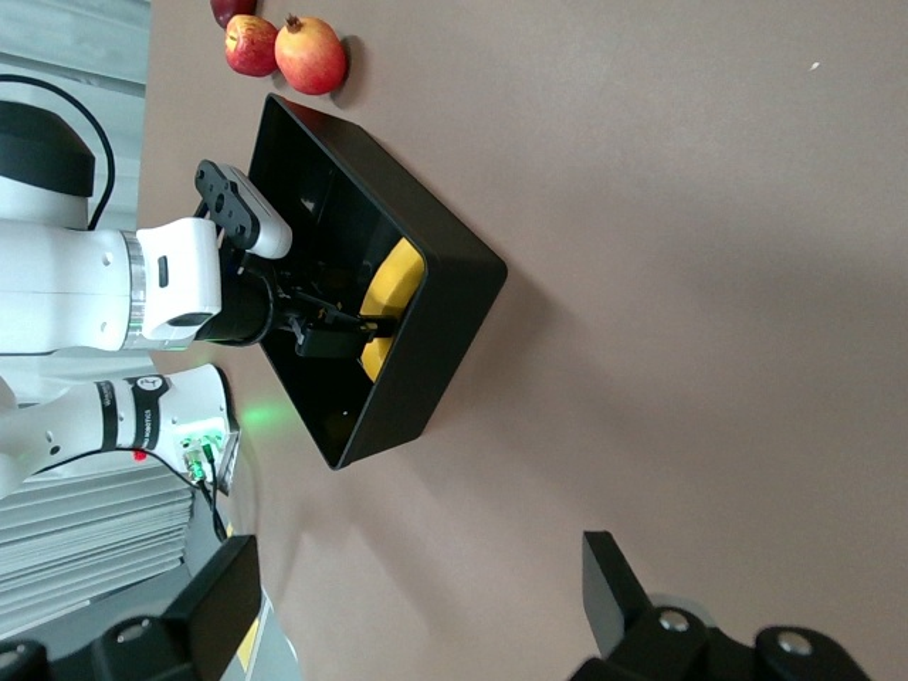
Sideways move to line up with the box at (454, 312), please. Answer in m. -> right by 0.011 metres
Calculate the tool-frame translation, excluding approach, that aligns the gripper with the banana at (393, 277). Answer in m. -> left by 0.046 metres, up by 0.080 metres
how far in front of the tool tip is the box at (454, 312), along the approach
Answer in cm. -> 30.3 centimetres
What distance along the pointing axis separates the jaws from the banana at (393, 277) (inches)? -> 14.5 inches
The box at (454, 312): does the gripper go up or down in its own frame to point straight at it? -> up
